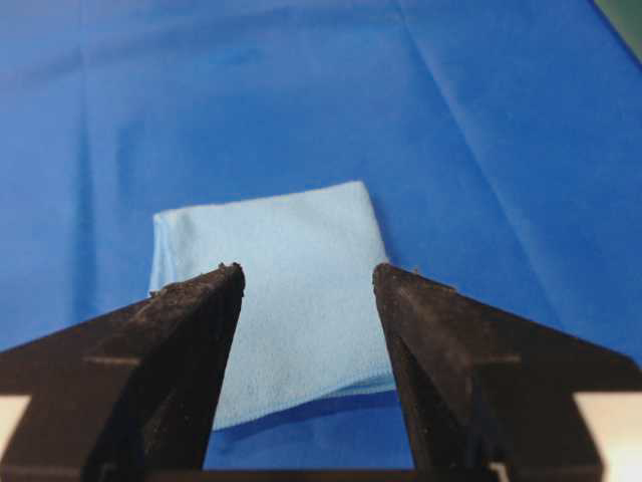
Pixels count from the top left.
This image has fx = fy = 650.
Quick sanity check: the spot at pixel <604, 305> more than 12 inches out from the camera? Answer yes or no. yes
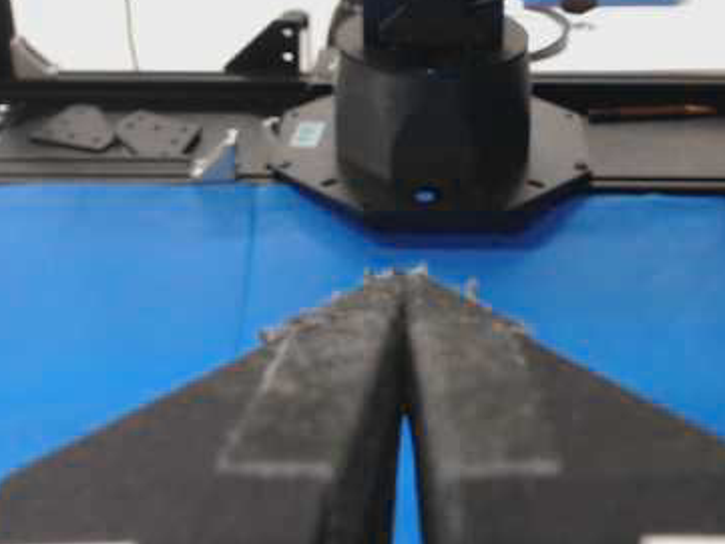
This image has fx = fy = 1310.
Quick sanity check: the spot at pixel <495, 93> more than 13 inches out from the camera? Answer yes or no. yes
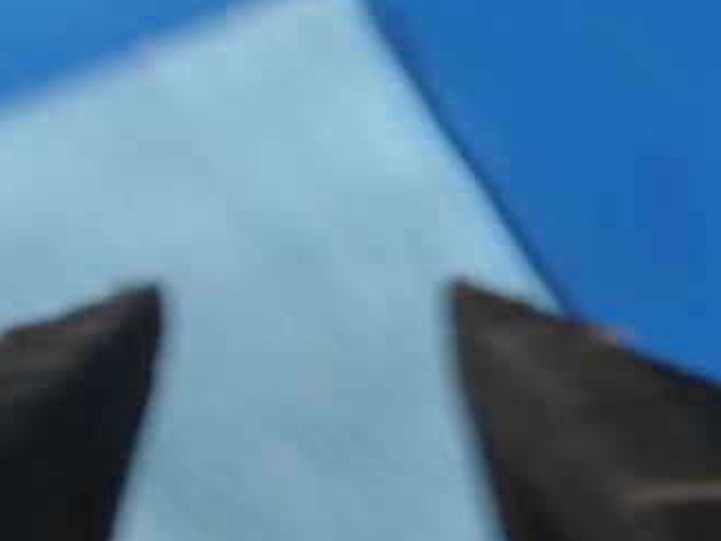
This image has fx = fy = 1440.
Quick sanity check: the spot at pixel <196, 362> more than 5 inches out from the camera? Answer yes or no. yes
